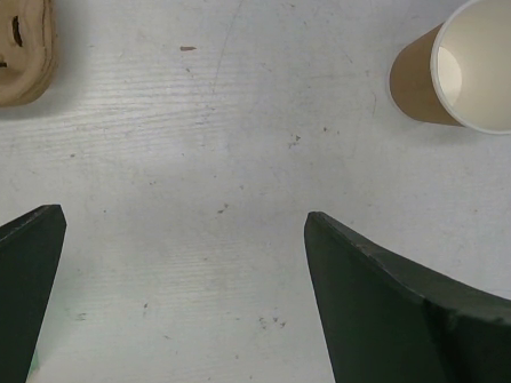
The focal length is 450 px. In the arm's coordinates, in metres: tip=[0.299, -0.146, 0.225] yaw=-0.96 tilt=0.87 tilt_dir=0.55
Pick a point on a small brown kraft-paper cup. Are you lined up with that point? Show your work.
Small brown kraft-paper cup: at (412, 82)
Going straight down, the gripper lands at: (176, 183)
Gap right in the image ≈ 0.164 m
Gap up in the image ≈ 0.074 m
Image right, in the arm's axes = (cos(yaw), sin(yaw)) = (cos(-0.96), sin(-0.96)) = (0.574, -0.819)
Image up, in the arm's axes = (-sin(yaw), cos(yaw)) = (0.819, 0.574)
Move = gap right · image right + gap up · image up = 0.164 · (0.574, -0.819) + 0.074 · (0.819, 0.574) = (0.155, -0.092) m
Goal = tip + move = (0.299, -0.146) + (0.155, -0.092) = (0.454, -0.238) m
Distance to move = √(0.155² + (-0.092)²) = 0.180 m
Lined up (within 0.02 m)? 0.180 ≥ 0.02, so no
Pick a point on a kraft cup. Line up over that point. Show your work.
Kraft cup: at (486, 73)
Going straight down, the gripper lands at: (176, 183)
Gap right in the image ≈ 0.244 m
Gap up in the image ≈ 0.088 m
Image right, in the arm's axes = (cos(yaw), sin(yaw)) = (cos(-0.96), sin(-0.96)) = (0.574, -0.819)
Image up, in the arm's axes = (-sin(yaw), cos(yaw)) = (0.819, 0.574)
Move = gap right · image right + gap up · image up = 0.244 · (0.574, -0.819) + 0.088 · (0.819, 0.574) = (0.212, -0.149) m
Goal = tip + move = (0.299, -0.146) + (0.212, -0.149) = (0.511, -0.295) m
Distance to move = √(0.212² + (-0.149)²) = 0.259 m
Lined up before moving (within 0.02 m)? 0.259 ≥ 0.02, so no
